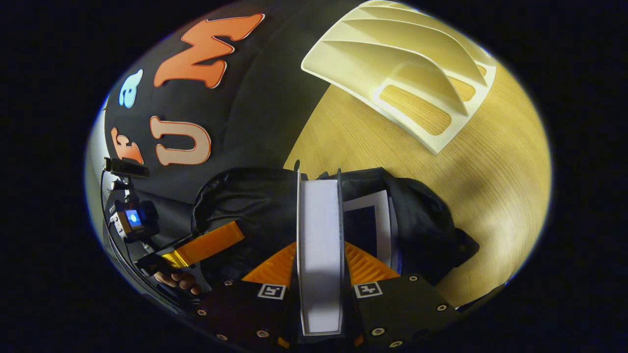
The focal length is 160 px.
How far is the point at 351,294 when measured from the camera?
0.205 feet

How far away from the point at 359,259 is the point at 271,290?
73 millimetres

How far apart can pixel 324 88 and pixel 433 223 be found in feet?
1.847

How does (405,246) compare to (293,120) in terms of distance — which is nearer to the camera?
(405,246)

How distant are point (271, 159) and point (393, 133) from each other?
1.931 feet

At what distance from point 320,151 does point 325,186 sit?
346 millimetres

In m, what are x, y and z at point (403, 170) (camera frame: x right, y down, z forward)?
(0.140, -0.018, 0.220)

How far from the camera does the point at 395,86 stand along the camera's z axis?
0.230 meters

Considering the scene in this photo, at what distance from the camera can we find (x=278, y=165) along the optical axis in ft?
2.552

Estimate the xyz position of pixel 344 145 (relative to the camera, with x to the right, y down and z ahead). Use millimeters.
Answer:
(71, -98, 368)

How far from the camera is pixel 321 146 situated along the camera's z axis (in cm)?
47.0

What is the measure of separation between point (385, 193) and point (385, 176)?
0.109ft

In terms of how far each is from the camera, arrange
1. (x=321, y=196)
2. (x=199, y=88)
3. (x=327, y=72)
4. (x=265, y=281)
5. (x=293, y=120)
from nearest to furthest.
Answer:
(x=265, y=281) → (x=321, y=196) → (x=327, y=72) → (x=199, y=88) → (x=293, y=120)

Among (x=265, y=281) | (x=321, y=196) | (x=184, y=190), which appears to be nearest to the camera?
(x=265, y=281)

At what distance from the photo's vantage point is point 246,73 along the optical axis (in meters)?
0.342

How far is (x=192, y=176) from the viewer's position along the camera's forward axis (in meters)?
0.628

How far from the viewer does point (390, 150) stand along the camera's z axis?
0.806 feet

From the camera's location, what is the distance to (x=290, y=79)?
41.3 centimetres

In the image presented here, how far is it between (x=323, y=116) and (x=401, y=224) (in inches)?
17.76

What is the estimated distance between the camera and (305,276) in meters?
0.101

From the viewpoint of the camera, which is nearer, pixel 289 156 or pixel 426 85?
pixel 426 85

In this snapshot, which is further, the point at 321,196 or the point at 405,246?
the point at 405,246

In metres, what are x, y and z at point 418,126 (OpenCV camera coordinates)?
(0.164, -0.097, 0.196)
